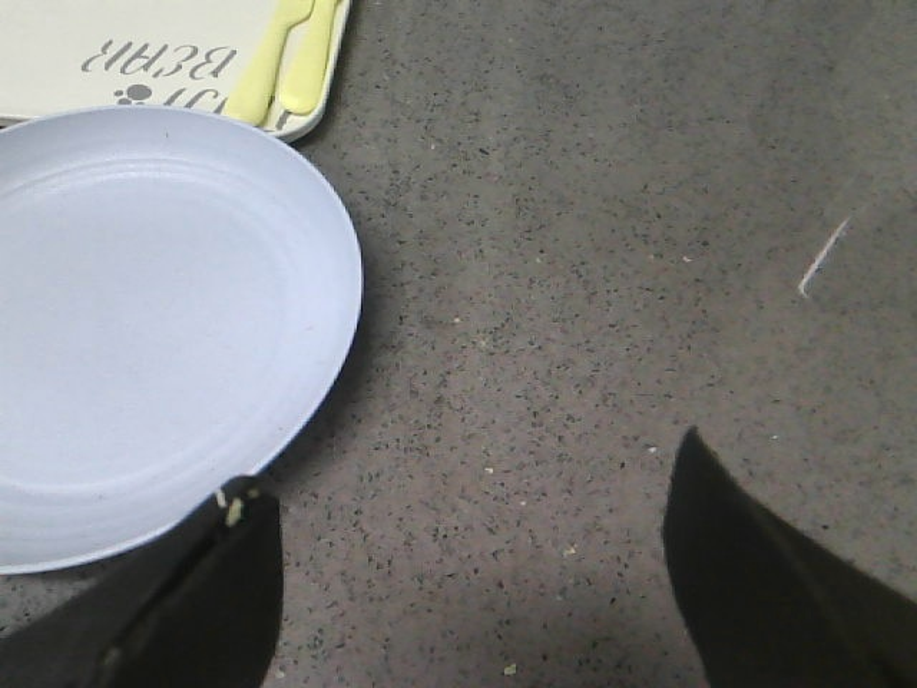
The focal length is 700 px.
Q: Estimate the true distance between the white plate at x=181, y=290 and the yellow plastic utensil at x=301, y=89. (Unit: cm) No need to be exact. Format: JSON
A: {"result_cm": 14}
